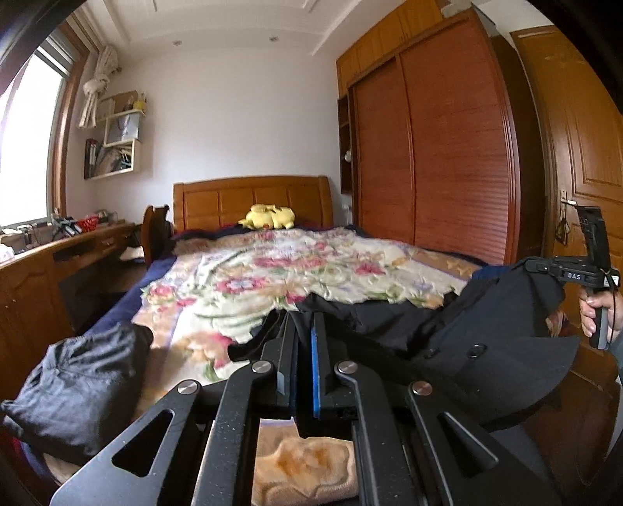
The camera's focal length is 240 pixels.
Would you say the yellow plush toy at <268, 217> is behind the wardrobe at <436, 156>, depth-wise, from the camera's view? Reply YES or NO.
YES

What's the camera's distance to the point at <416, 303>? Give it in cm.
67.0 centimetres

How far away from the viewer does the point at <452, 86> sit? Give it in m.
0.837 metres

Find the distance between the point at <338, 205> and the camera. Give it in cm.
238.7 centimetres

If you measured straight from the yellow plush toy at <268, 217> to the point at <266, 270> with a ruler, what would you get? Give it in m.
0.900 metres

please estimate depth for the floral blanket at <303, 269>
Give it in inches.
42.1 inches

